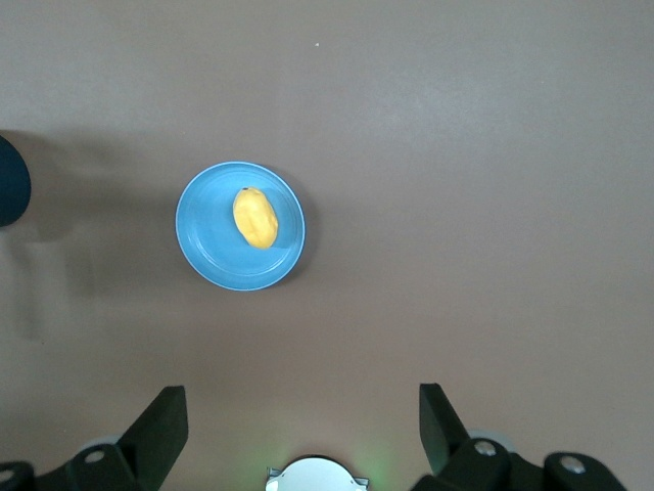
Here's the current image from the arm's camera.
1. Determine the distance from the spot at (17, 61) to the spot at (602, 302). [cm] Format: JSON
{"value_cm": 95.0}
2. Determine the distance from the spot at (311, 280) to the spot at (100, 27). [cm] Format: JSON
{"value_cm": 47.9}
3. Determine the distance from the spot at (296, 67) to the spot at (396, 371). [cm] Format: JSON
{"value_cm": 49.5}
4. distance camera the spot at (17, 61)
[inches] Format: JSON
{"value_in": 22.9}
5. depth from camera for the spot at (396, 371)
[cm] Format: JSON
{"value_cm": 65.2}
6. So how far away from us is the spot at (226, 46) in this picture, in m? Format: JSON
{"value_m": 0.555}
